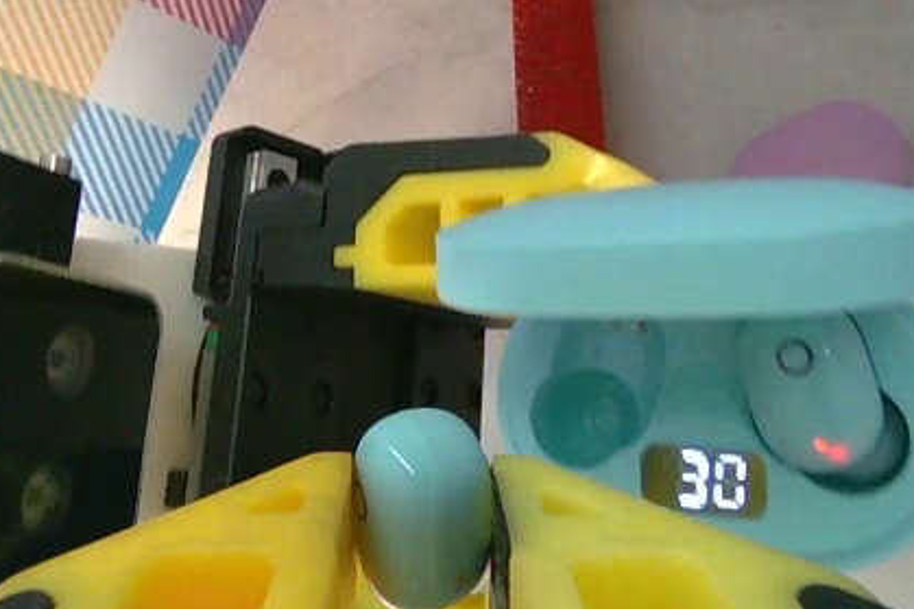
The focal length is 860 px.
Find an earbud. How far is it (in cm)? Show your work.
Pixel: (825, 420)
Edge pixels: (760, 429), (874, 374)
Span in pixels = √((874 - 760)² + (429 - 374)²) = 127 px
Actual span ≈ 1.5 cm
Depth = focal length × actual span / span in pixels = 860 × 1.5 / 127 = 10.2 cm
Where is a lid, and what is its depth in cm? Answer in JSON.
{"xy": [758, 245], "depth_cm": 8.1}
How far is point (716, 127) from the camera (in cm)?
36.0
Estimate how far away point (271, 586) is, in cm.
6.4
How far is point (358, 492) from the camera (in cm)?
8.5
